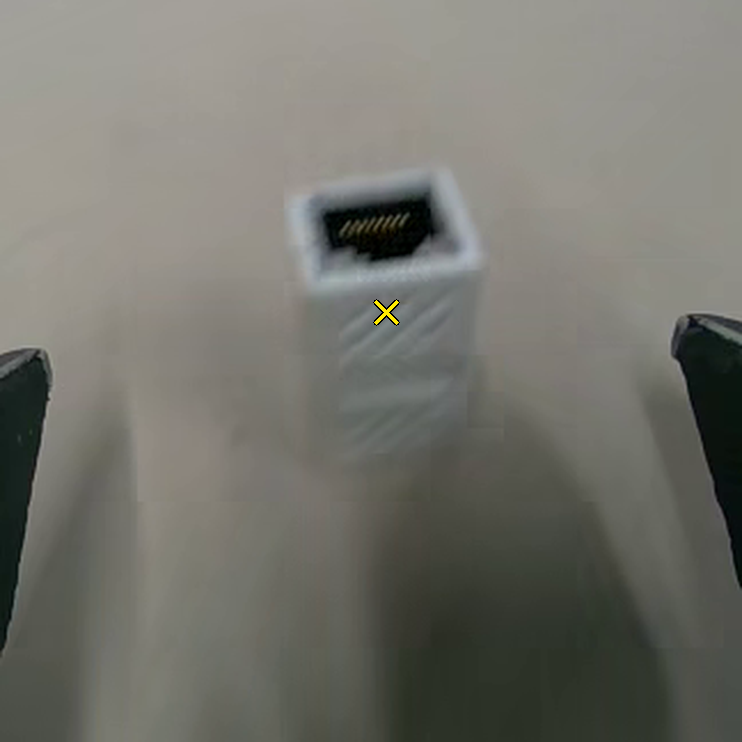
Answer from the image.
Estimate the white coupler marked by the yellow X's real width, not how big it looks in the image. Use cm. approximately 2cm
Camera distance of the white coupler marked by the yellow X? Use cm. approximately 10cm
